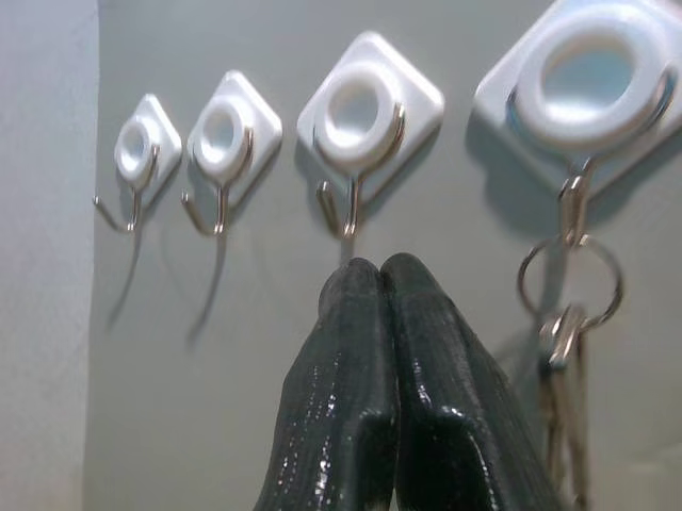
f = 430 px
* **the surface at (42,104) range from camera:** 10.9 inches
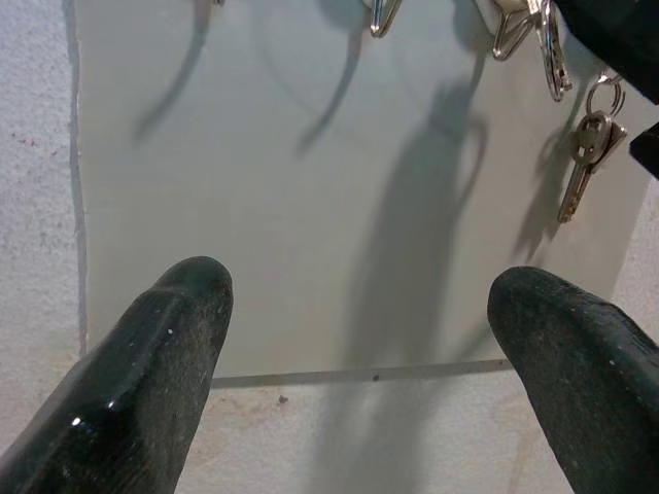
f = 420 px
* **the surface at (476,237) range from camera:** 8.6 inches
